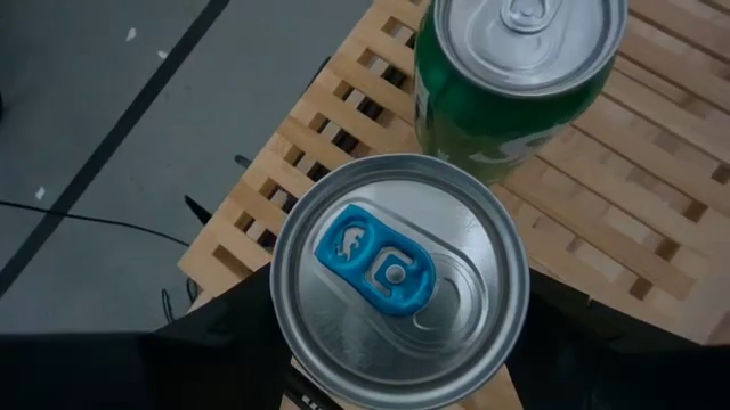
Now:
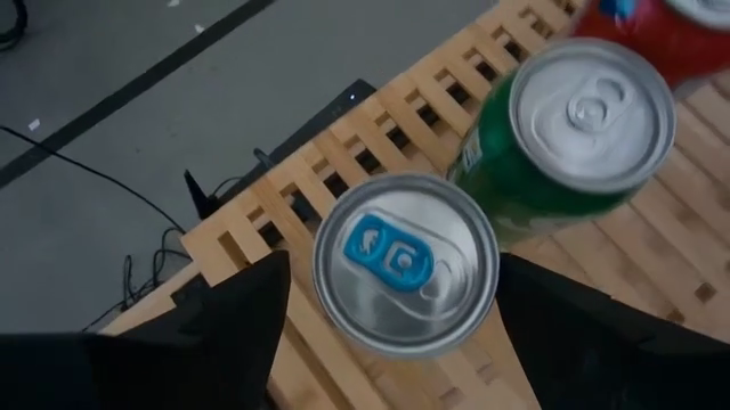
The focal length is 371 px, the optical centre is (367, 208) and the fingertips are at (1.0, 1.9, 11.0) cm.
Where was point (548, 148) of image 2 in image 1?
[492, 65]
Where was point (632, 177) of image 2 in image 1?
[596, 61]
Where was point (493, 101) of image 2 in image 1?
[423, 34]
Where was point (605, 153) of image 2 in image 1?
[556, 48]
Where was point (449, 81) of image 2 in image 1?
[404, 32]
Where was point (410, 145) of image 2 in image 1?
[384, 112]
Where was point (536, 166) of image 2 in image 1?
[488, 89]
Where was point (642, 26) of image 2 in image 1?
out of view
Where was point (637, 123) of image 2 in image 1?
[582, 2]
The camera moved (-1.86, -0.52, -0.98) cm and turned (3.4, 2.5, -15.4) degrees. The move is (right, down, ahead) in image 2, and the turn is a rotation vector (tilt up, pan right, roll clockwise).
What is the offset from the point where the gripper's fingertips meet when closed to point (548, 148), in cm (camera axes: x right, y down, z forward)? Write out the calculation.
In image 1: (492, 65)
Lens distortion: small
Without the rotation = (492, 65) rotated by (-3.4, -2.5, 15.4) degrees = (502, 126)
Shift in x = 502 - 548 = -46 px
Pixels from centre = 502 - 367 = 135 px
Depth = (focal length · move right - pixels from centre · move ahead) / shift = (371 · (-1.86) - 135 · (-0.98)) / (-46) = (-690.06 - (-132.3)) / (-46) = -557.76 / (-46) = 12.1 cm
Right of the camera = (x - centre x) · depth / focal length = (548 - 367) · 12.1 / 371 = 5.9 cm
Down from the camera = (y - centre y) · depth / focal length = (148 - 208) · 12.1 / 371 = -2.0 cm
From the fingertips = (right, down, depth) - fingertips = (5.9, -2.0, 12.1) - (1.0, 1.9, 11.0) = (4.9, -3.9, 1.1) cm
Is that point where the fingertips would close? no
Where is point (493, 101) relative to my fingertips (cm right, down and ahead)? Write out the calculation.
In image 1: (423, 34)
Lens distortion: small
Without the rotation = (423, 34) rotated by (-3.4, -2.5, 15.4) degrees = (445, 79)
Shift in x = 445 - 493 = -48 px
Pixels from centre = 445 - 367 = 78 px
Depth = (focal length · move right - pixels from centre · move ahead) / shift = (371 · (-1.86) - 78 · (-0.98)) / (-48) = (-690.06 - (-76.44)) / (-48) = -613.62 / (-48) = 12.8 cm
Right of the camera = (x - centre x) · depth / focal length = (493 - 367) · 12.8 / 371 = 4.3 cm
Down from the camera = (y - centre y) · depth / focal length = (101 - 208) · 12.8 / 371 = -3.7 cm
From the fingertips = (right, down, depth) - fingertips = (4.3, -3.7, 12.8) - (1.0, 1.9, 11.0) = (3.3, -5.6, 1.8) cm
Is that point where the fingertips would close? no
